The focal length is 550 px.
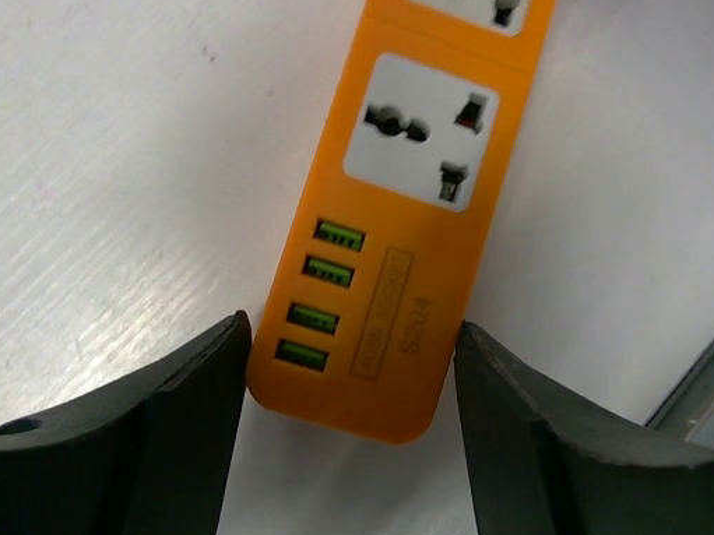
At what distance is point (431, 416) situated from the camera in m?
0.139

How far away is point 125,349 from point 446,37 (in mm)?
125

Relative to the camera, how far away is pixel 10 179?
0.160 m

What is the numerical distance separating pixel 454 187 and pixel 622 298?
0.078 meters

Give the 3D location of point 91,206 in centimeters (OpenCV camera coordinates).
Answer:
(-7.8, -1.8, 16.2)

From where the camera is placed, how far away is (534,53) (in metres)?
0.142

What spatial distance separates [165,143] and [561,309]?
0.133 metres

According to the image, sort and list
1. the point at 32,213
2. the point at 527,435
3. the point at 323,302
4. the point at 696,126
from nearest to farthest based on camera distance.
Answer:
1. the point at 527,435
2. the point at 323,302
3. the point at 32,213
4. the point at 696,126

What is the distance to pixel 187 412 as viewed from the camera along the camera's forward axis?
10.1 centimetres

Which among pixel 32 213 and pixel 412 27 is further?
pixel 32 213

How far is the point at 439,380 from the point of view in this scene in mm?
138

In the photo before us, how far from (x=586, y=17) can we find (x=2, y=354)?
8.23 inches

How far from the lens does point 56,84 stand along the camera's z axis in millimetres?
162

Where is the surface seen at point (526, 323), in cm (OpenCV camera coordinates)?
(5.4, 1.8, 17.2)

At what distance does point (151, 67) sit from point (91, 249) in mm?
57

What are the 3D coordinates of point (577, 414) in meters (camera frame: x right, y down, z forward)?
(0.035, 0.023, 0.084)

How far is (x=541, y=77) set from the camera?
0.176m

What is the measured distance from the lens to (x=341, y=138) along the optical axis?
13.8 cm

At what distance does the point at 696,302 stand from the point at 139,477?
0.176 m

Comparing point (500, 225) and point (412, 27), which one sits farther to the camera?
point (500, 225)

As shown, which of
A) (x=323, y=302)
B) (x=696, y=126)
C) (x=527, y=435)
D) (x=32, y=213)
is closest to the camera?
(x=527, y=435)

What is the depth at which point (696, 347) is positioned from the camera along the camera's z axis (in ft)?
0.581
